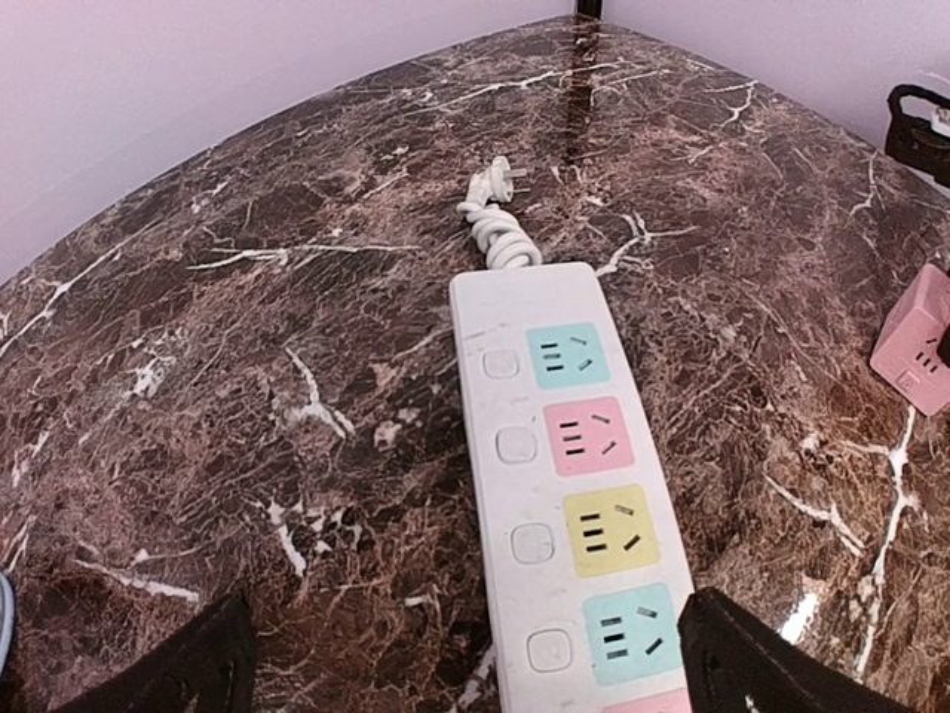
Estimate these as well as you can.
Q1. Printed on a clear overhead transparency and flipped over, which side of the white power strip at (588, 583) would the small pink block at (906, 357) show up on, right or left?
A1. left

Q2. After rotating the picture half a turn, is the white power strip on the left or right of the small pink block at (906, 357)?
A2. right

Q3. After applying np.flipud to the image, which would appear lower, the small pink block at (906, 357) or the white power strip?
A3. the small pink block

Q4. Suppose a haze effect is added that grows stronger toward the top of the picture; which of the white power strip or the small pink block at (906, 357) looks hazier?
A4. the small pink block

